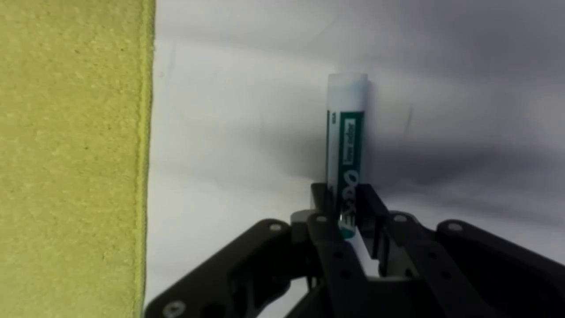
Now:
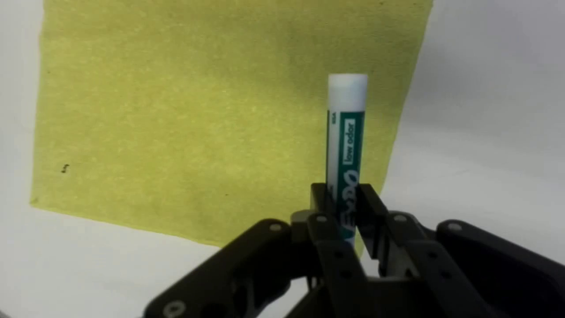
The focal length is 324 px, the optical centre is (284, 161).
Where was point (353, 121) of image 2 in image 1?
moved
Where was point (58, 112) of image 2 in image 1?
out of view
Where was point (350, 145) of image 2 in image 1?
moved
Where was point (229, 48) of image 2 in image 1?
out of view
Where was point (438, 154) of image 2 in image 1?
[208, 246]
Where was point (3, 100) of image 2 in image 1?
out of view
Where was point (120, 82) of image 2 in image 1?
out of view
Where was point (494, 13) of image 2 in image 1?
[242, 55]
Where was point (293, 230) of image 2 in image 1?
on the gripper
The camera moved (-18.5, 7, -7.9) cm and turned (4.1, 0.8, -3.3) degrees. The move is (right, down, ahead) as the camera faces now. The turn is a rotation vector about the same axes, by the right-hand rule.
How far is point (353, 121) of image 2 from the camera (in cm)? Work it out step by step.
Match in image 1: it moved, so can't triangulate
Depth ≈ 15.1 cm
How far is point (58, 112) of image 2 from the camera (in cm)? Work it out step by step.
Match in image 1: out of view, so can't triangulate
Depth ≈ 29.7 cm
